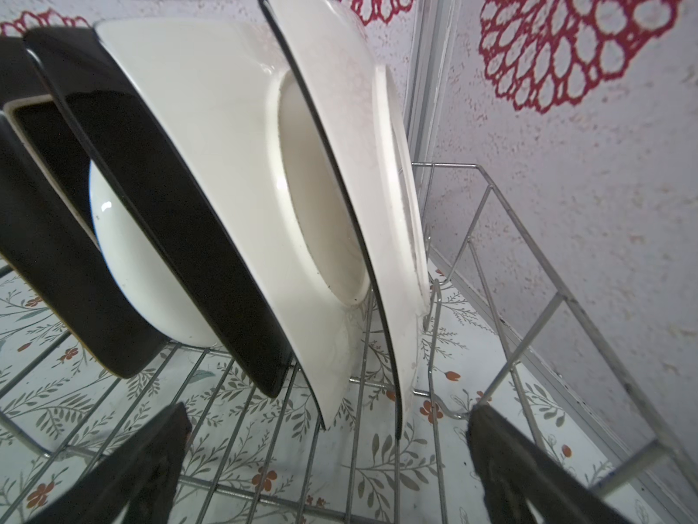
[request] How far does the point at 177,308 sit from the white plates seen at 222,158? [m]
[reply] 0.11
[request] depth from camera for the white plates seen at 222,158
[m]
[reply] 0.12
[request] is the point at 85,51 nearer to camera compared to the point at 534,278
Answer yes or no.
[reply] Yes.
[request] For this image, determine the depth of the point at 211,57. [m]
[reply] 0.12
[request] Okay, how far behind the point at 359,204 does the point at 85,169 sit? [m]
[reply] 0.06
